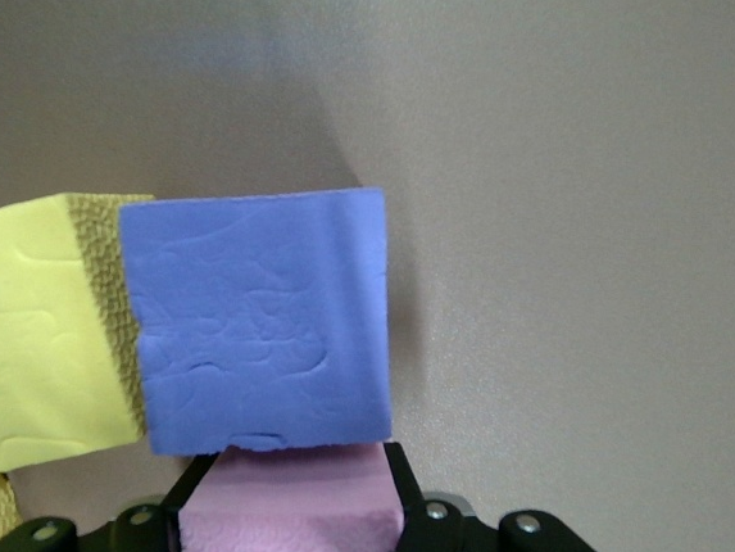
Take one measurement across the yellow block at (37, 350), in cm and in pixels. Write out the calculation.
Real size ≈ 6.2 cm
Opposite edges: (37, 199), (37, 462)
Size in pixels = 462 − 199 = 263 px
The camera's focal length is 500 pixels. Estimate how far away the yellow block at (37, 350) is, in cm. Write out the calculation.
Distance = focal length × real size / size in pixels = 500 × 6.2 / 263 = 11.8 cm
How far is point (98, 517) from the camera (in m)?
0.184
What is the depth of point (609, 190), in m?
0.168
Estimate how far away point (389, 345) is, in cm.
17.5
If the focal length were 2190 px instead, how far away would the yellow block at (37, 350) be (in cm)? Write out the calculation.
Distance = focal length × real size / size in pixels = 2190 × 6.2 / 263 = 51.6 cm
